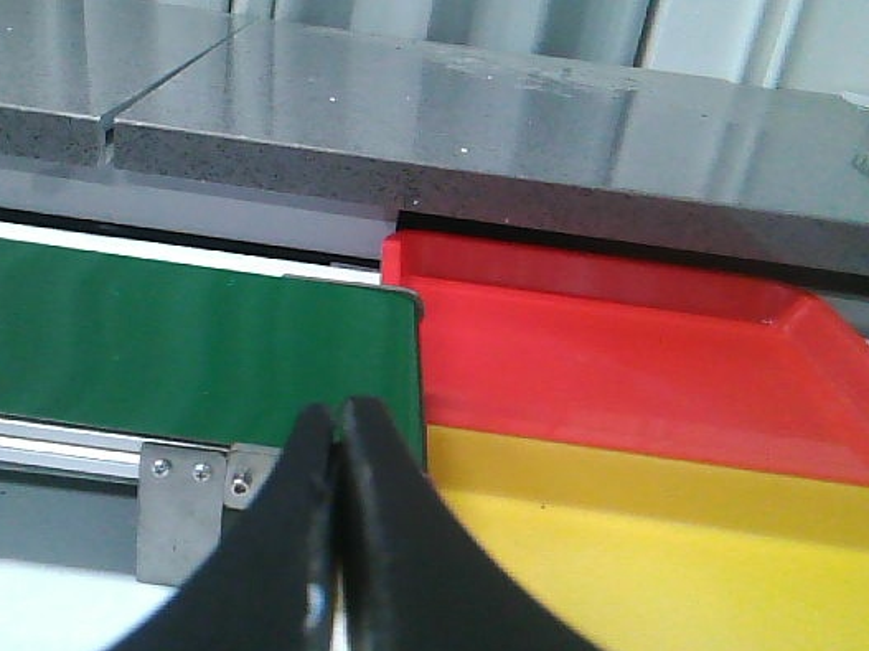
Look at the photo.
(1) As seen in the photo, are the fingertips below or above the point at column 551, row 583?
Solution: above
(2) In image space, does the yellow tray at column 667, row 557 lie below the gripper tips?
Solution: yes
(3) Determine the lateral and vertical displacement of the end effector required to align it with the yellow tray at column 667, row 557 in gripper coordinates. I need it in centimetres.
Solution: right 14.7cm / down 19.7cm
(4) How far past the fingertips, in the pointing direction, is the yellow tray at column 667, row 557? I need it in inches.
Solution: about 8.1in
